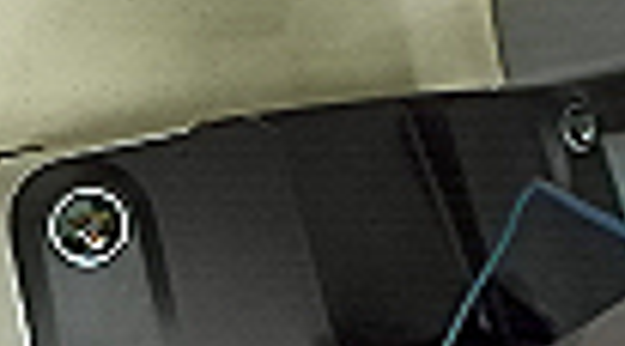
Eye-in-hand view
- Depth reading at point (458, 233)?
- 0.570 meters.
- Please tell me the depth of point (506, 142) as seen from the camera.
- 0.599 meters.
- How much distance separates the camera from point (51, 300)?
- 0.355 meters.
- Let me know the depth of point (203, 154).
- 0.427 meters.
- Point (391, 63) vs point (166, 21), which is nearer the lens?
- Point (166, 21).
